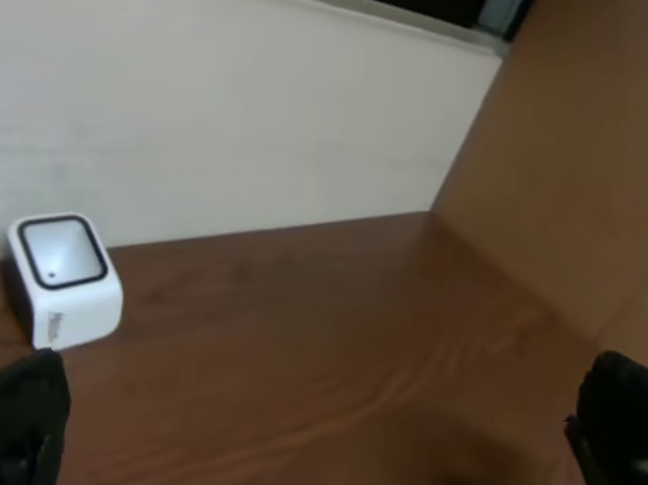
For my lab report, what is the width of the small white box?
10.1 centimetres
